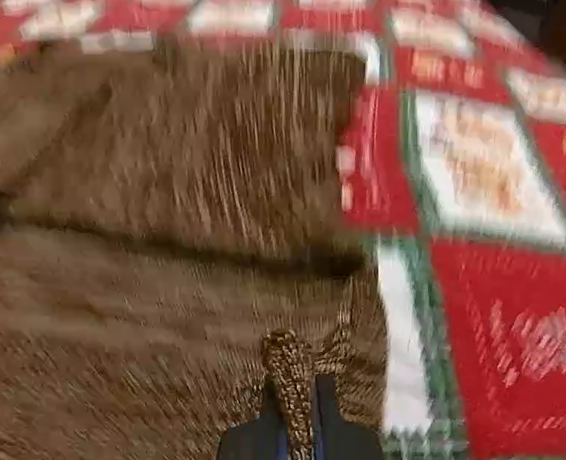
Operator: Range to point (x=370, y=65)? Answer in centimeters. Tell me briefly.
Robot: About 32.2 centimetres.
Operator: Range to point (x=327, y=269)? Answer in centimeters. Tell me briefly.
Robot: About 16.1 centimetres.
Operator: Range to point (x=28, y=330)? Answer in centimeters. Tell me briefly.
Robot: About 14.7 centimetres.
